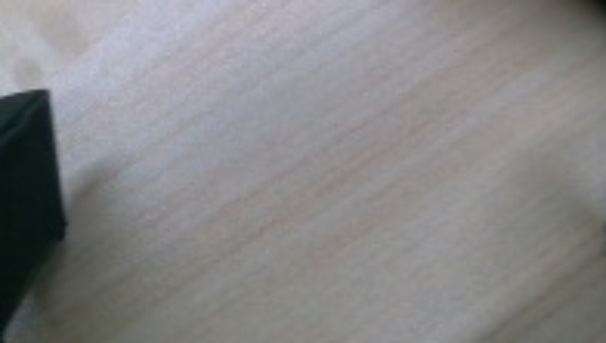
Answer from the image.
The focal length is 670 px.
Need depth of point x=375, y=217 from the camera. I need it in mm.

About 120 millimetres.

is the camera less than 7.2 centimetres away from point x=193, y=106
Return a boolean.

False

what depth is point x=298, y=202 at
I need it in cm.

About 12.0 centimetres.

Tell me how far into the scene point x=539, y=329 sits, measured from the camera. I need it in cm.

About 11.6 centimetres.

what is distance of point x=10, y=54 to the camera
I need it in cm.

About 12.7 centimetres.

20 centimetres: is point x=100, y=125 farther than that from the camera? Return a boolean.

False

